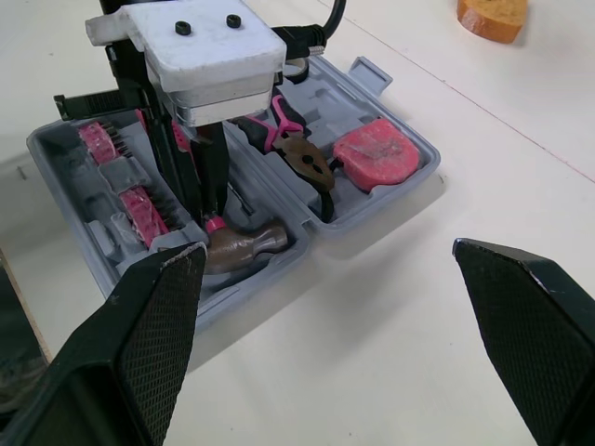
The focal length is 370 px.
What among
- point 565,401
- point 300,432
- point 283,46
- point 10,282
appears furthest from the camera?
point 10,282

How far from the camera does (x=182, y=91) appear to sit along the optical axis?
0.122 metres

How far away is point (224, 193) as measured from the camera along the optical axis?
0.228m

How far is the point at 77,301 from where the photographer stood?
22.3 centimetres

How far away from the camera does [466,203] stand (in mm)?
269

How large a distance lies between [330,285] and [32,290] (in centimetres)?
18.9

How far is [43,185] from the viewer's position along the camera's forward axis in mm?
268

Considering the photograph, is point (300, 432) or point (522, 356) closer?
point (522, 356)

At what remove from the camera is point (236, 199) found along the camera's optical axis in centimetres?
24.8

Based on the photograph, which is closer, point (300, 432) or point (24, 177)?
point (300, 432)

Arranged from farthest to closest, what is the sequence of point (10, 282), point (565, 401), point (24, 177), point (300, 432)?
point (24, 177)
point (10, 282)
point (300, 432)
point (565, 401)

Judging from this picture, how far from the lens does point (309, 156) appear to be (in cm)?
27.1

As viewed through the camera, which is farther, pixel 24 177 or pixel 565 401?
pixel 24 177

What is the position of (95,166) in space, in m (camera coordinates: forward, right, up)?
(0.266, -0.151, 0.043)

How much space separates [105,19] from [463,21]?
1.292 feet

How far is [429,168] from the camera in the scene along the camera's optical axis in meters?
0.264

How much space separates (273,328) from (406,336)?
8.0 centimetres

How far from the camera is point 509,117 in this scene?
32.7 cm

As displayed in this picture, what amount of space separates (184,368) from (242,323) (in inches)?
5.42

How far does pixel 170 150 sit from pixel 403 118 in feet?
0.685

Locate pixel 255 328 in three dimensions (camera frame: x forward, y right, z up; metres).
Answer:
(0.217, -0.027, -0.062)

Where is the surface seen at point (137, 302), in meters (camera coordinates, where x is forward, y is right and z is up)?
(0.065, -0.029, -0.014)

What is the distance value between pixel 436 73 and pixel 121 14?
1.005 feet
